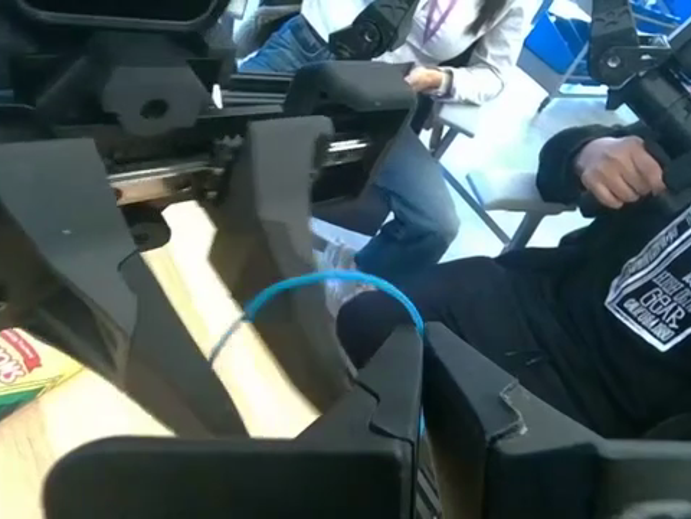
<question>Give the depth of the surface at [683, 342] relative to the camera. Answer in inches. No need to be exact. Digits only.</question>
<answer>23</answer>
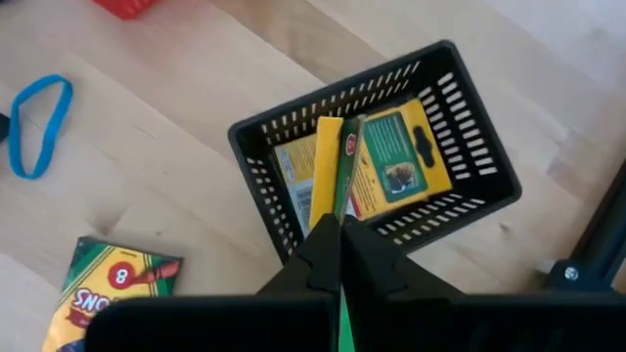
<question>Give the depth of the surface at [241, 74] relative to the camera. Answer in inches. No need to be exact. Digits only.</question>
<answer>10</answer>
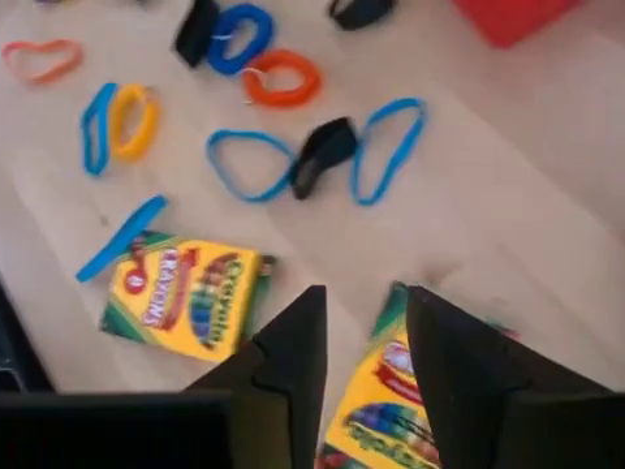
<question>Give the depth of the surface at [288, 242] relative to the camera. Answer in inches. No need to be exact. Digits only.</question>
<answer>11</answer>
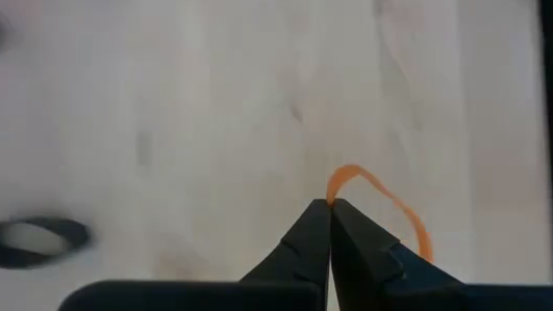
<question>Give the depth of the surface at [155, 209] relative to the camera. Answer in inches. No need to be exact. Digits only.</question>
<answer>8</answer>
